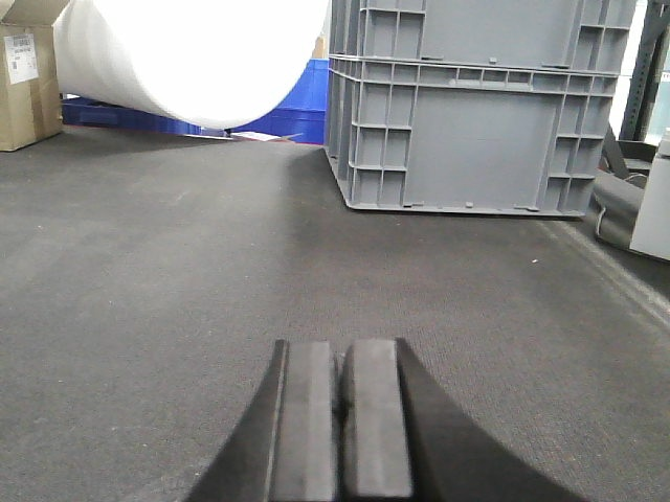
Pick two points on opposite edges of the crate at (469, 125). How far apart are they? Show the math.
Physical span ≈ 22.5 cm
Edge pixels: (464, 212), (473, 67)
Span in the image = √((473 − 464)² + (212 − 67)²) = 145 px
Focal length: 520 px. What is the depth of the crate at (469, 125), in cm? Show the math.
Distance from the camera = focal length × physical span ÷ span in the image = 520 × 22.5 ÷ 145 = 80.7 cm
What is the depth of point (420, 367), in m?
0.112
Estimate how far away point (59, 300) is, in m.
0.501
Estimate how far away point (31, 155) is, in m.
1.055
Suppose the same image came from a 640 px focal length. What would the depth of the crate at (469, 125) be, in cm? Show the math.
Distance from the camera = focal length × physical span ÷ span in the image = 640 × 22.5 ÷ 145 = 99.3 cm
